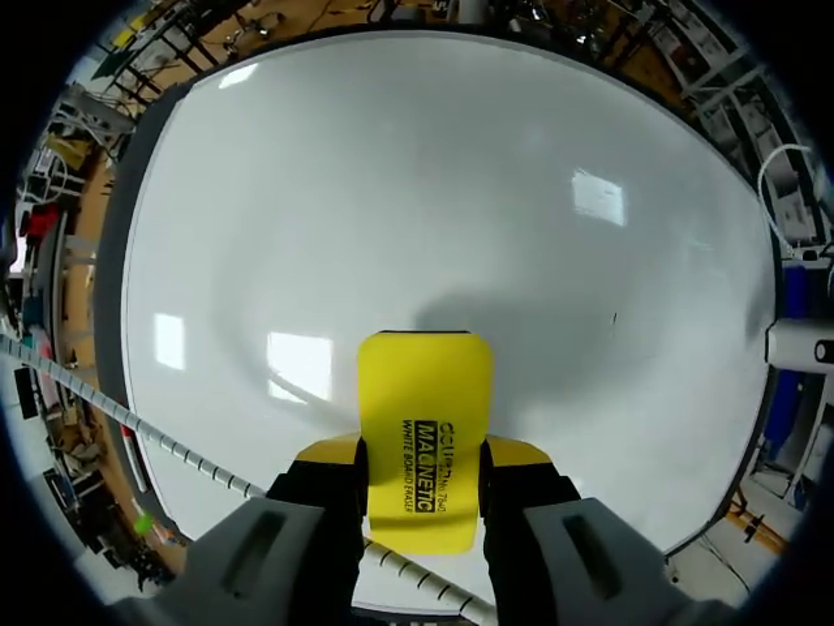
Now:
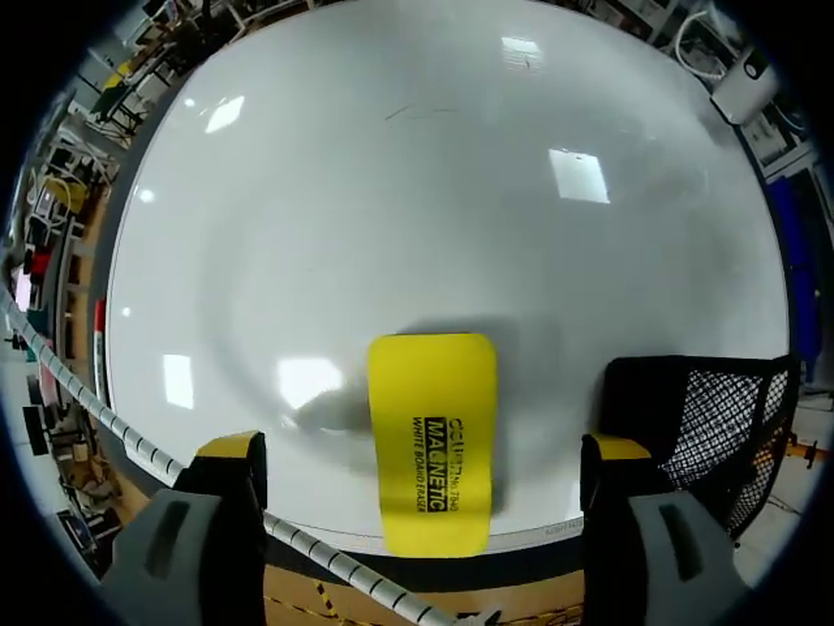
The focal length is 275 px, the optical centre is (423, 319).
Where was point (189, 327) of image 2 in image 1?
hidden
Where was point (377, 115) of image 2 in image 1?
hidden
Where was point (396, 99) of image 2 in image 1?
hidden
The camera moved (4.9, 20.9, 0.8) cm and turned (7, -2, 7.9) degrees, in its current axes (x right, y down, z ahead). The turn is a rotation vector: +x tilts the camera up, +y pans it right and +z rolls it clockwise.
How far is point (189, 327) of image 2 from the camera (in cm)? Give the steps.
In image 1: hidden, so can't triangulate
Depth ≈ 13.7 cm
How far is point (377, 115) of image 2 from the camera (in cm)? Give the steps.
In image 1: hidden, so can't triangulate
Depth ≈ 14.0 cm
